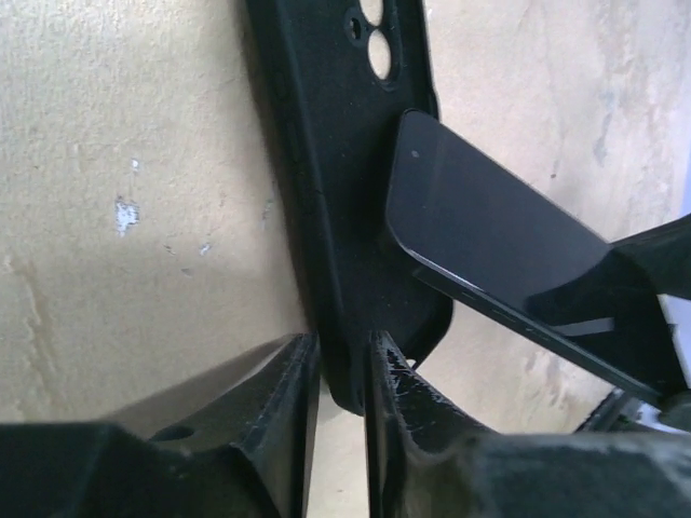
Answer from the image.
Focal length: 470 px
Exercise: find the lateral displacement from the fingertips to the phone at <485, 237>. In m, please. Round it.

0.05 m right

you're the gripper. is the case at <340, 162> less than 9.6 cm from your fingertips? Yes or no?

yes

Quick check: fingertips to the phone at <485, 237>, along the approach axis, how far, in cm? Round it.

3 cm

